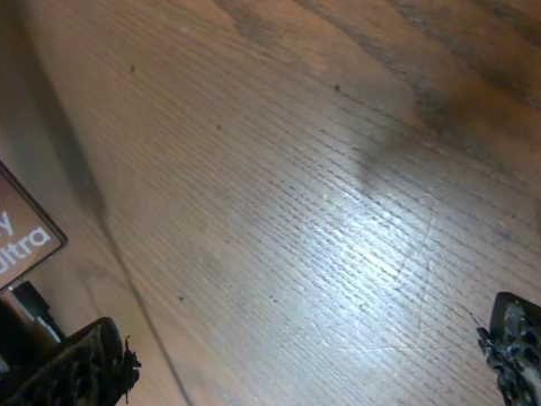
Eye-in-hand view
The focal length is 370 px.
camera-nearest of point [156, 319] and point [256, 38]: Point [256, 38]
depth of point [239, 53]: 0.152 m
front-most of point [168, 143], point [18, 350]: Point [168, 143]
